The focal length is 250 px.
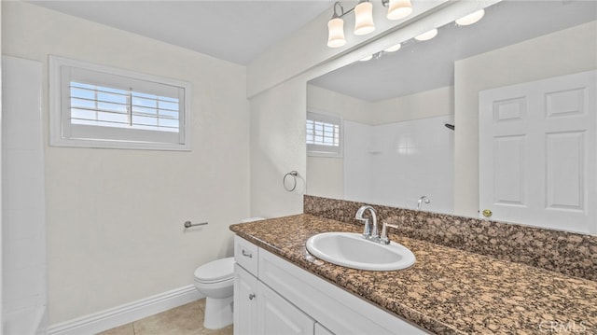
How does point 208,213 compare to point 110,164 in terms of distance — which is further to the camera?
point 208,213

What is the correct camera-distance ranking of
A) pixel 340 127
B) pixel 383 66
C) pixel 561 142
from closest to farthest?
pixel 561 142 < pixel 383 66 < pixel 340 127

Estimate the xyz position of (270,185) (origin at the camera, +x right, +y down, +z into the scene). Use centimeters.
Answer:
(-27, 17, 235)

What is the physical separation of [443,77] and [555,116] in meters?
0.45

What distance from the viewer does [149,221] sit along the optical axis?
208 centimetres

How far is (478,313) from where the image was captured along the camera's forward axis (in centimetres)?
63

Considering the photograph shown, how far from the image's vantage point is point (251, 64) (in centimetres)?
250

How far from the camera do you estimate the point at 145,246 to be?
2.07 meters

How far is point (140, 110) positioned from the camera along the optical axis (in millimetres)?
2059

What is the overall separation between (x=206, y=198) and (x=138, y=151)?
2.26 feet

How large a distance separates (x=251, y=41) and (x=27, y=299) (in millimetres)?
2390

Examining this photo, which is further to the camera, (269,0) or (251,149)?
(251,149)

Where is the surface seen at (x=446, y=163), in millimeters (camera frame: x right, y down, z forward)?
(690, -17, 1167)

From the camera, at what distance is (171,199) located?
7.15ft

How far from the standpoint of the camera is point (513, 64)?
944 mm

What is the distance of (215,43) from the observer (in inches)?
84.4

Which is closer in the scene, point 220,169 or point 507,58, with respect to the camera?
point 507,58

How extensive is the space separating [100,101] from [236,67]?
1.20 metres

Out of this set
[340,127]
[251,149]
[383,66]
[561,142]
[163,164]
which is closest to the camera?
[561,142]

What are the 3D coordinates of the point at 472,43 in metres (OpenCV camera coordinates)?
(0.75, -0.54, 1.08)

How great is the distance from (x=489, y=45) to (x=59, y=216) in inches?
105

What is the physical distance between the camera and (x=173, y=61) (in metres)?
2.19

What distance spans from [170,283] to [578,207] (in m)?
2.60
